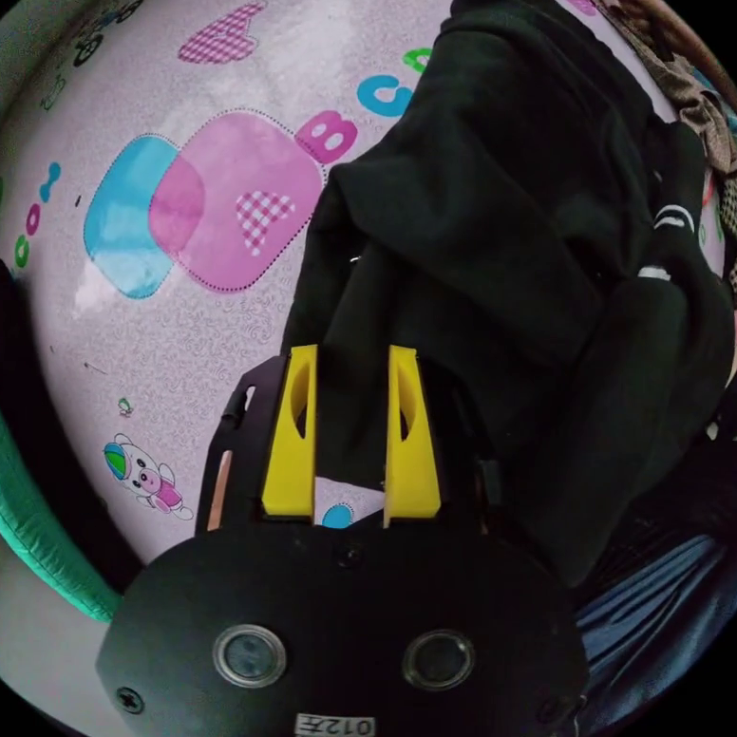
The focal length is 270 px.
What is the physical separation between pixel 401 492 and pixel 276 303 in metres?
0.166

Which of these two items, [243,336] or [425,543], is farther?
[243,336]

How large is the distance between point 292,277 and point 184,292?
0.306ft

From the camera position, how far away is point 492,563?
48 mm

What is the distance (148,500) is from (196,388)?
223mm

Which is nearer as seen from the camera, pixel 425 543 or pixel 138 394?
pixel 425 543

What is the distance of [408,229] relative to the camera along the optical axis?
12.3 centimetres

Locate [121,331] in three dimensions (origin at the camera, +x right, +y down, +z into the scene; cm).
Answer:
(-23.1, -3.1, 18.1)

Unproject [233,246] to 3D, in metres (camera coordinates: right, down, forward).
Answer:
(-0.101, -0.091, 0.171)

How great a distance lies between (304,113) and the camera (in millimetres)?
138

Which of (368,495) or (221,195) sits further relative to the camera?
(368,495)

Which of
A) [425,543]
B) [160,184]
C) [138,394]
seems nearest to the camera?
[425,543]

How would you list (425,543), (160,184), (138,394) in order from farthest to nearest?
(138,394) > (160,184) > (425,543)

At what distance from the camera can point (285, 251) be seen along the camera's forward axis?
0.579 feet

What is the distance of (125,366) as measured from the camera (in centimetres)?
19.3

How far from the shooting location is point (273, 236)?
0.171 meters

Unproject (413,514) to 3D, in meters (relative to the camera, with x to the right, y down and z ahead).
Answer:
(0.012, 0.038, 0.065)

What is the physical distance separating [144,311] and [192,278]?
6.0 cm

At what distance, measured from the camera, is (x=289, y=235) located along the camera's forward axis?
0.566 feet

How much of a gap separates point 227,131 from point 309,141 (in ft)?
0.222

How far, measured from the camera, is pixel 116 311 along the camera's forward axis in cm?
17.4

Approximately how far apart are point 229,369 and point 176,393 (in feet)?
0.217

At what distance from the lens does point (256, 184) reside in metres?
0.156
